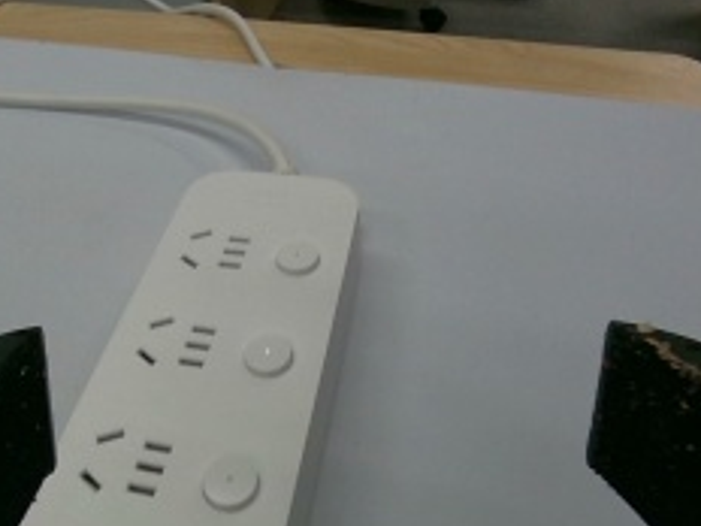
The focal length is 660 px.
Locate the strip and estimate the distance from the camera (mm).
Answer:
[225, 418], 179 mm

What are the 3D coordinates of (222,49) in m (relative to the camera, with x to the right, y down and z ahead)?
(-0.081, -0.134, 0.411)

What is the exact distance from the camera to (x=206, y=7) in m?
0.449

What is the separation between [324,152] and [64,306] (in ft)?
0.454

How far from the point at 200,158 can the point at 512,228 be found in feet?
0.474

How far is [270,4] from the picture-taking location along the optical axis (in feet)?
5.751

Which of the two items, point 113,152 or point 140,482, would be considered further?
point 113,152

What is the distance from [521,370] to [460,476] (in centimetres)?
4.7

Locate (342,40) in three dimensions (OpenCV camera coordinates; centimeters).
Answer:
(-0.6, -14.0, 42.3)

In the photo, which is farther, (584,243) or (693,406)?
(584,243)

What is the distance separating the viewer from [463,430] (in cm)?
21.4

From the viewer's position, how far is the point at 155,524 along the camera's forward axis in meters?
0.157

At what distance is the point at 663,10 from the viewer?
68.40 inches

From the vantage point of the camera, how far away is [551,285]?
10.21 inches

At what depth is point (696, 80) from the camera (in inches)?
15.56

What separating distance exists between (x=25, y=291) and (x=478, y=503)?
0.187 meters

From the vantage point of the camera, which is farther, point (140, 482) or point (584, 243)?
point (584, 243)

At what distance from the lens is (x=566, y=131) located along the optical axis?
1.068 feet
